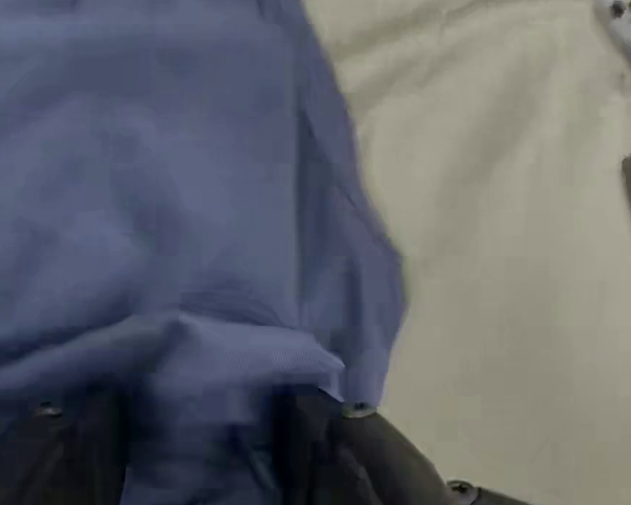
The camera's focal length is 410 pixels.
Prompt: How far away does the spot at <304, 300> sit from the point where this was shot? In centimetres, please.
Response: 13.0

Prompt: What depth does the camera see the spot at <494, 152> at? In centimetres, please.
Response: 16.9

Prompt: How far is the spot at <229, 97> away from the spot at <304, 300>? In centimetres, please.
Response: 7.3

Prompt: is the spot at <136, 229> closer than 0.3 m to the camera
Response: yep

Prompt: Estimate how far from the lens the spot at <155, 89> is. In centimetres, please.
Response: 12.4

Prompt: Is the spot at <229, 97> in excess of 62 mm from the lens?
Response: yep

